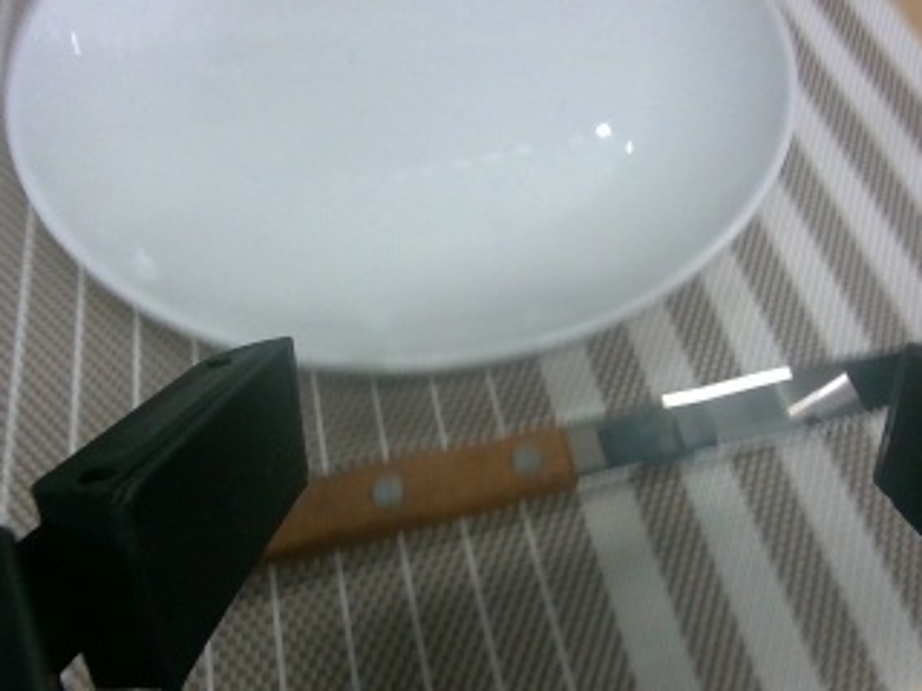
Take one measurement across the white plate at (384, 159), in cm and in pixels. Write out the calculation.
True span ≈ 16.8 cm
Edge pixels: (24, 185), (767, 185)
Apparent span = 767 - 24 = 743 px
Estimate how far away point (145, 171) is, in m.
0.156
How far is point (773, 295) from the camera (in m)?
0.155
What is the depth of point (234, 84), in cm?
17.5
